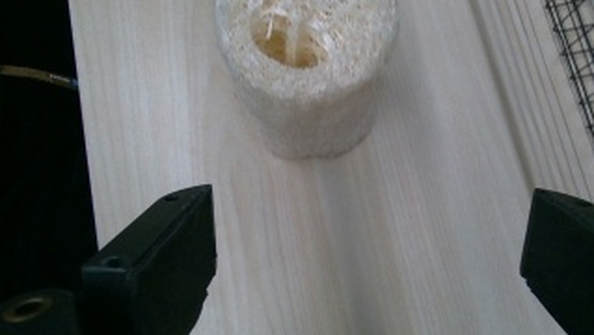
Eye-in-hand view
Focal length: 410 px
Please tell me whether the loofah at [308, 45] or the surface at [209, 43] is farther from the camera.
surface at [209, 43]
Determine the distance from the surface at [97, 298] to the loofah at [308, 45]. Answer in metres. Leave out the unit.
0.089
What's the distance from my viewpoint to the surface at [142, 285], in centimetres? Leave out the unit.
6.7
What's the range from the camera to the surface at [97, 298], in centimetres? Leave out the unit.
6.5
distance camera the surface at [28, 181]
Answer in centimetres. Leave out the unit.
29.9
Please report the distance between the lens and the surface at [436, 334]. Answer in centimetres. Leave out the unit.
17.7
